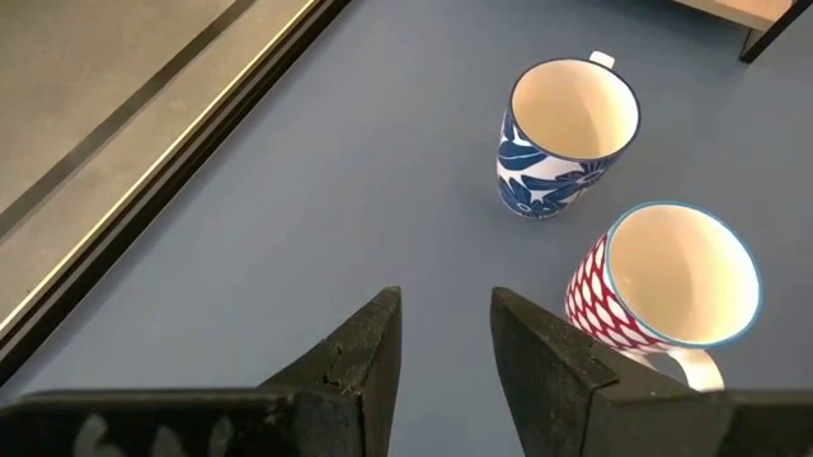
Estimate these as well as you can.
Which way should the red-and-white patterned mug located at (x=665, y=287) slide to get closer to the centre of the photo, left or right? left
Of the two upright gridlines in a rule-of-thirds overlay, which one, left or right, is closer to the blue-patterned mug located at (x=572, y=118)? right
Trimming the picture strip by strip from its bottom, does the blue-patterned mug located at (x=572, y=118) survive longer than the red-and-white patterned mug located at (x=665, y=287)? yes
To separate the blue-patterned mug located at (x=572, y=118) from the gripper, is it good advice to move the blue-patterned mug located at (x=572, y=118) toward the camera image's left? no
